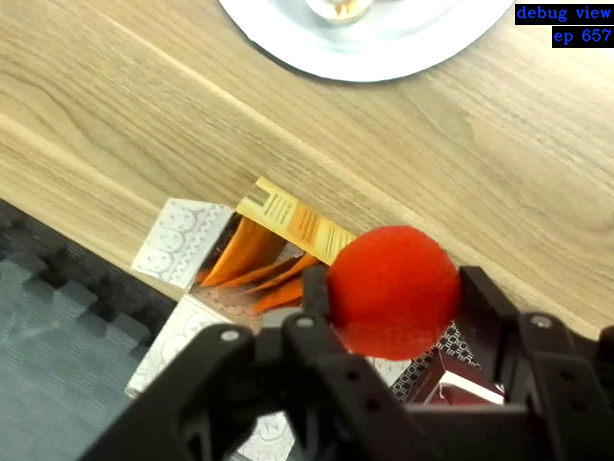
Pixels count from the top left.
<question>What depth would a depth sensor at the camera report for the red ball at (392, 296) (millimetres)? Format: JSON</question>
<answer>{"value_mm": 148}</answer>
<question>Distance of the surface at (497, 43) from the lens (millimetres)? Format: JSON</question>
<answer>{"value_mm": 322}</answer>
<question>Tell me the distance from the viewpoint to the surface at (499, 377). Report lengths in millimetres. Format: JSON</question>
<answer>{"value_mm": 135}</answer>
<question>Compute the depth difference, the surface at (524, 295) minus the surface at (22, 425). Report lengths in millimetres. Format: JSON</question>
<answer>{"value_mm": -140}</answer>
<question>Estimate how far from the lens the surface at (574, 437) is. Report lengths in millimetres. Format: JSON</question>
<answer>{"value_mm": 78}</answer>
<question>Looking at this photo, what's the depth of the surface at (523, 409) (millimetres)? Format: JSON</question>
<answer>{"value_mm": 97}</answer>
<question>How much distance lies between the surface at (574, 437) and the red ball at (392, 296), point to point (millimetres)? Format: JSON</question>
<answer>{"value_mm": 73}</answer>
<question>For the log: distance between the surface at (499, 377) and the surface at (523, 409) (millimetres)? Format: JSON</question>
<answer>{"value_mm": 40}</answer>
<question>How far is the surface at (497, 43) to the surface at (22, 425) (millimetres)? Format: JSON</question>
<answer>{"value_mm": 571}</answer>
